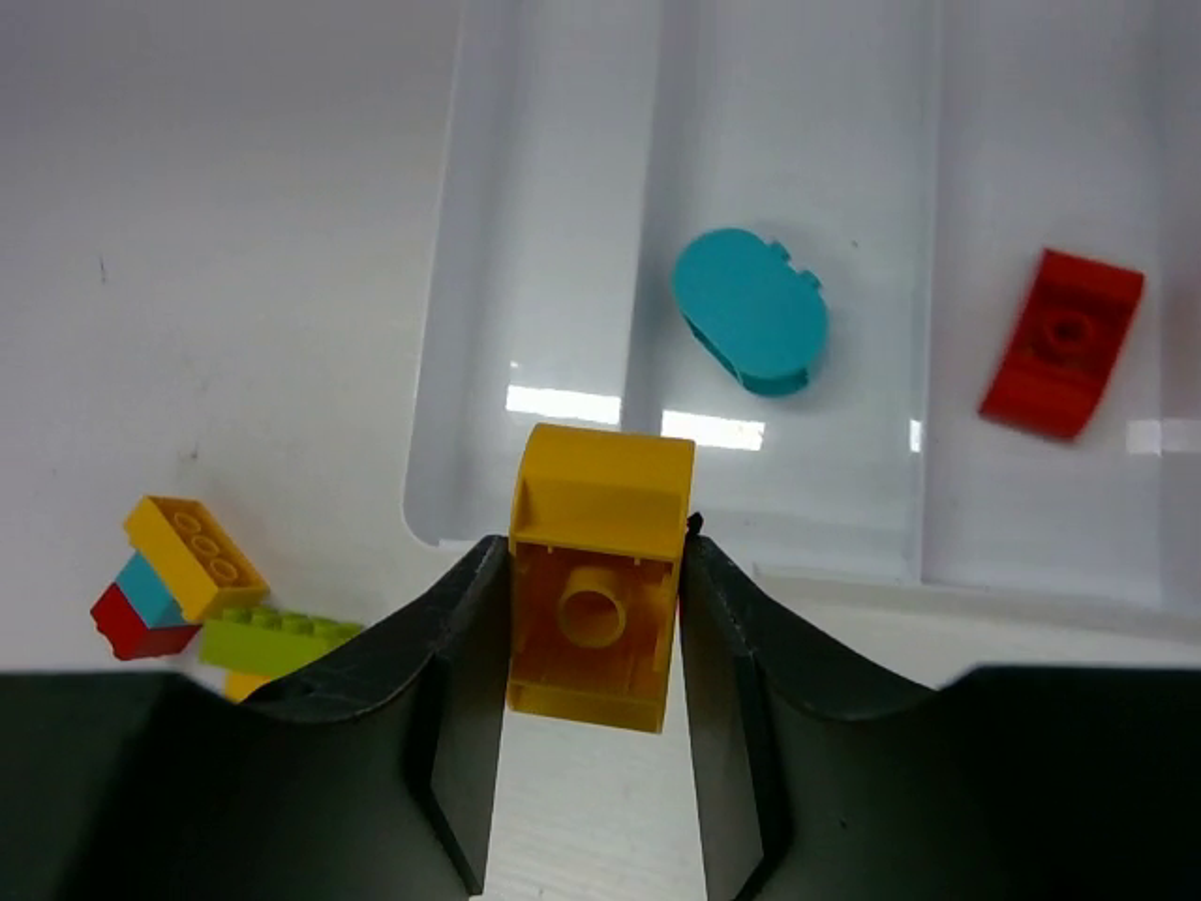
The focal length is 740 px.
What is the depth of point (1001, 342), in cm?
26.4
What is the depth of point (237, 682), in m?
0.30
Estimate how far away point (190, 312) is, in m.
0.38
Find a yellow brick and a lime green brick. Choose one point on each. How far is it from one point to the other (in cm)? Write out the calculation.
Yellow brick: pixel (211, 577), depth: about 32.2 cm
Lime green brick: pixel (269, 642), depth: about 30.1 cm
Offset in the image plane: about 4.2 cm
Depth offset = 32.2 - 30.1 = 2.1 cm
Straight-line distance = sqrt(offset in the image plane^2 + depth offset^2) = sqrt(4.2^2 + 2.1^2) = 4.7 cm
